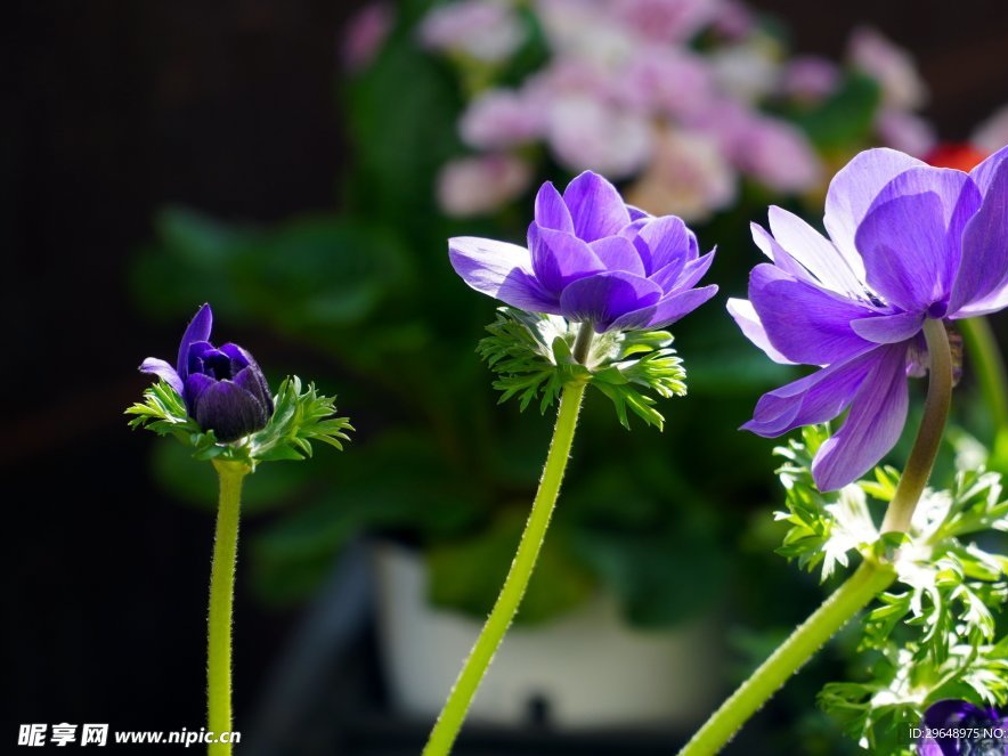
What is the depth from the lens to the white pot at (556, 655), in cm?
227.9
